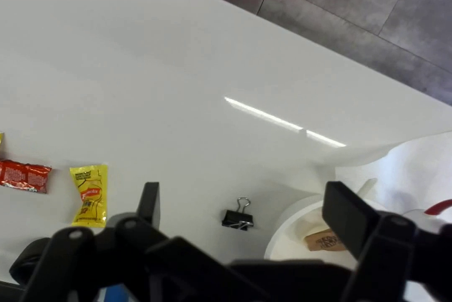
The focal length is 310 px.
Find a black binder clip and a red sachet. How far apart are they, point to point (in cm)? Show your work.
Black binder clip: at (237, 220), depth ≈ 36.3 cm
Red sachet: at (23, 176), depth ≈ 32.1 cm
Offset across the image ≈ 23.7 cm
Depth offset = 36.3 - 32.1 = 4.2 cm
Total distance = √(offset across the image² + depth offset²) = √(23.7² + 4.2²) = 24.1 cm
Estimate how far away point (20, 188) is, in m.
0.323
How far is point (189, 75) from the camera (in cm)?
30.6
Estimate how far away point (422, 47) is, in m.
1.174
